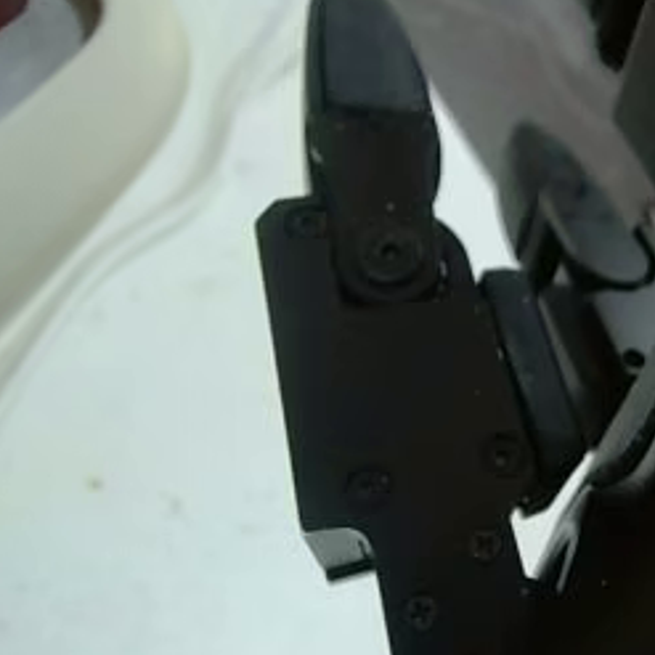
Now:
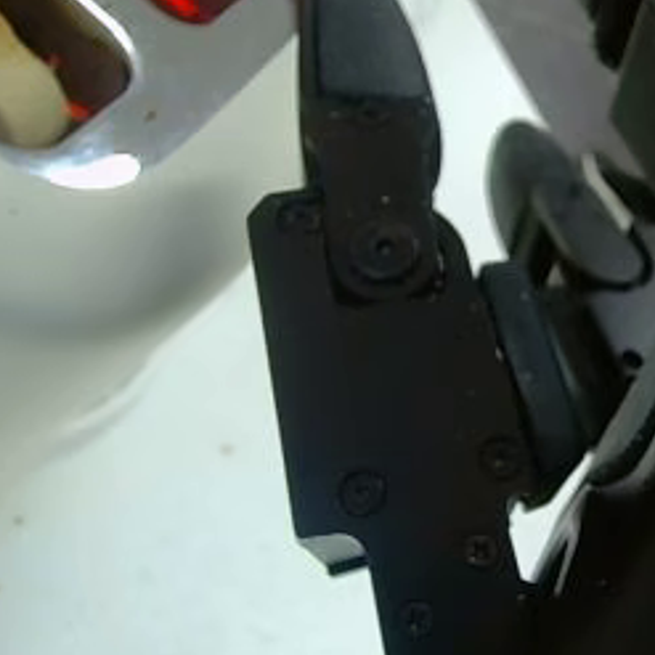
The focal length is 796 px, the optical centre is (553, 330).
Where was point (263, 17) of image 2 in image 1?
[40, 37]
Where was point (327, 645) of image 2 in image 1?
out of view
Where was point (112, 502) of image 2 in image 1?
out of view
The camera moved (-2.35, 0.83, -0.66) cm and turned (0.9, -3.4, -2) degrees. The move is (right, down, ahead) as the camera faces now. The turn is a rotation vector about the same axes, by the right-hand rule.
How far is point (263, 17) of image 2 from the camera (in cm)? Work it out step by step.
In image 1: (40, 37)
Lens distortion: small
With the camera's turn undone = (40, 37) rotated by (-0.9, 3.4, 2) degrees = (117, 45)
Parallax in x = 117 - 263 = -146 px
Pixels from centre = 117 - 553 = -436 px
Depth = (focal length · move right - pixels from centre · move ahead) / parallax = (796 · (-2.35) - (-436) · (-0.66)) / (-146) = (-1870.6 - 287.76) / (-146) = -2158.36 / (-146) = 14.8 cm
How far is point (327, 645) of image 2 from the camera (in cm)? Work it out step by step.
In image 1: out of view, so can't triangulate
Depth ≈ 28.2 cm
